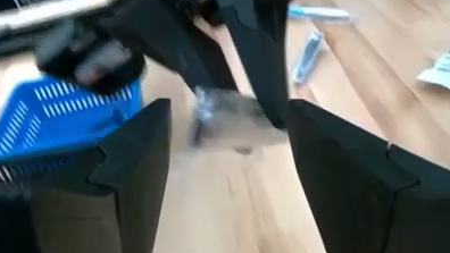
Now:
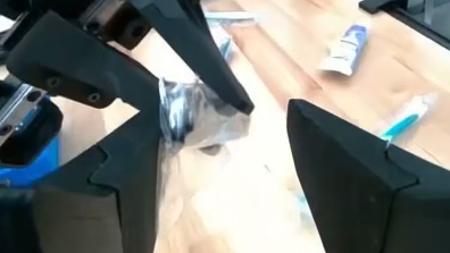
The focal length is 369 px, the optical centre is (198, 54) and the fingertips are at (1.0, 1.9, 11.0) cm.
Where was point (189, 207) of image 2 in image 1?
[261, 198]
